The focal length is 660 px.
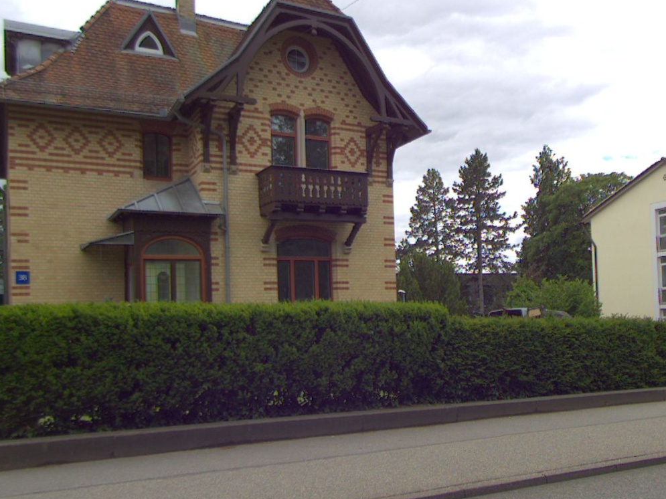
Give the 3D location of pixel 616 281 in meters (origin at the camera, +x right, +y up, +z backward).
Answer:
(18.03, -1.96, -40.54)

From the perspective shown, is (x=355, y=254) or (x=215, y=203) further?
(x=355, y=254)

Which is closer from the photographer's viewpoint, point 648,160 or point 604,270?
point 648,160

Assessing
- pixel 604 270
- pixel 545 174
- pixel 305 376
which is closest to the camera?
pixel 305 376

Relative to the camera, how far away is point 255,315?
8.56 metres

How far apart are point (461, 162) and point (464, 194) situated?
149 inches

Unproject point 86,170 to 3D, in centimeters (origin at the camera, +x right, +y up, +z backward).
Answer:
(-627, 190, -1758)

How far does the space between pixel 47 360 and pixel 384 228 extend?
526 inches

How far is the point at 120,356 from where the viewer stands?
791cm

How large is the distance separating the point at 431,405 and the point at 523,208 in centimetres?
7236

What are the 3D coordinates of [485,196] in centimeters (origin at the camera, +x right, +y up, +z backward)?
(1568, 516, -6707)

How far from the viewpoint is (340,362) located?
902 centimetres

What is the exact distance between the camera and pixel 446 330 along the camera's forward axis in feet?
32.9

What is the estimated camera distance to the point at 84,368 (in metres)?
7.56

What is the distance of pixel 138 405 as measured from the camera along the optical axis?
26.3 feet

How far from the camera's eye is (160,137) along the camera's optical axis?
876 inches

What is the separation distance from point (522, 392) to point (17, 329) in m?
7.00

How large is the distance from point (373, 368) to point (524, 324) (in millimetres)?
2967

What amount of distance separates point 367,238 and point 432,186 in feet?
161

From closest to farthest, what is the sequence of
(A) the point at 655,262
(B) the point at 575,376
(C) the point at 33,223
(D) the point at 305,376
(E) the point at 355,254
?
(D) the point at 305,376 → (B) the point at 575,376 → (C) the point at 33,223 → (E) the point at 355,254 → (A) the point at 655,262

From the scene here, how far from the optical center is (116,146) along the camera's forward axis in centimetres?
1796

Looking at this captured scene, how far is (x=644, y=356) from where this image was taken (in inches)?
471

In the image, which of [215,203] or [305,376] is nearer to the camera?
[305,376]
